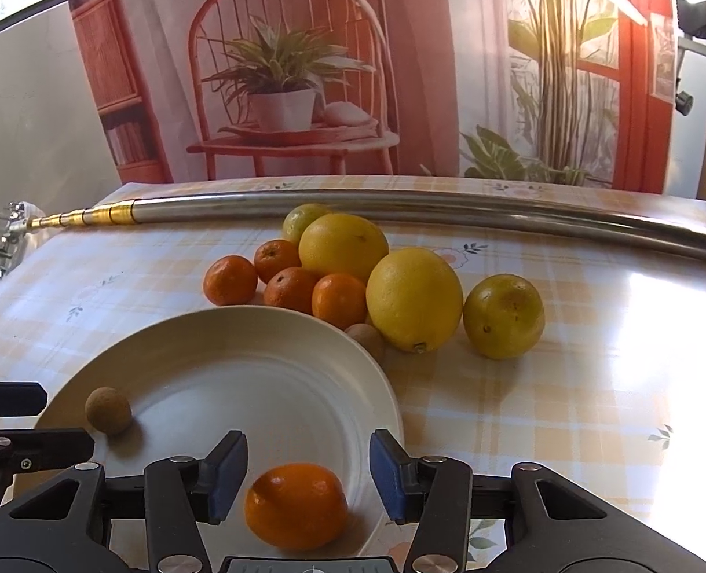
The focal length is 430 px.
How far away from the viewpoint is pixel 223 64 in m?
0.76

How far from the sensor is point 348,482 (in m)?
0.17

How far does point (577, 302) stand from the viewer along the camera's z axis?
0.889 ft

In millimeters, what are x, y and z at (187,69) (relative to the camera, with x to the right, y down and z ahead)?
(-330, -466, 780)

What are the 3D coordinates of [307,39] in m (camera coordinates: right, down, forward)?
(-0.069, -0.449, 0.688)

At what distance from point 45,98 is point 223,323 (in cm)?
124.5

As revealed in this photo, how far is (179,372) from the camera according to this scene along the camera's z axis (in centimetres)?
24.2

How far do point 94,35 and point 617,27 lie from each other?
105.7 cm

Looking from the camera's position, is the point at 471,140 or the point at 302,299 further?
the point at 471,140

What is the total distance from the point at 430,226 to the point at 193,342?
8.78 inches

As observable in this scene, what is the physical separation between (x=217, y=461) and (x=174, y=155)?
964mm

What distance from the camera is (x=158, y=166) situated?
94.2 centimetres

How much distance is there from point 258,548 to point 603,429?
17.6 cm

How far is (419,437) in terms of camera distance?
19.9cm

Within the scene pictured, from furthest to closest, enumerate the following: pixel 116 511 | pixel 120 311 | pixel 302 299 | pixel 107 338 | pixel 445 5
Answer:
1. pixel 445 5
2. pixel 120 311
3. pixel 107 338
4. pixel 302 299
5. pixel 116 511

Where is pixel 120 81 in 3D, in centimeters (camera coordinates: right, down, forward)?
(-52.1, -49.9, 82.4)

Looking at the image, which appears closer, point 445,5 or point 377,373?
point 377,373

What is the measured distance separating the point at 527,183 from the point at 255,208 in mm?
300

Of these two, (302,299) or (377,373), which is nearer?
(377,373)

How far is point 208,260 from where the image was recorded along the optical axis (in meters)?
0.37

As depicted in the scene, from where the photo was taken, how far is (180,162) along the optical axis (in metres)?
0.92

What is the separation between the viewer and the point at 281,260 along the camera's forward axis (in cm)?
30.4

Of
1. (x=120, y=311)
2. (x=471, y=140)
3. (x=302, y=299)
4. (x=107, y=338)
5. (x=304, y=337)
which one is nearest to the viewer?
(x=304, y=337)
